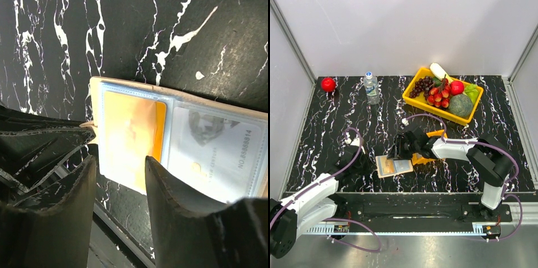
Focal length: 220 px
Input: For alignment with the white card at <219, 154>, would you move the gripper left or right?
Output: right
Input: How far the fingers are from the orange card at <130, 134> in centimetres? Digits only.
Output: 4.2
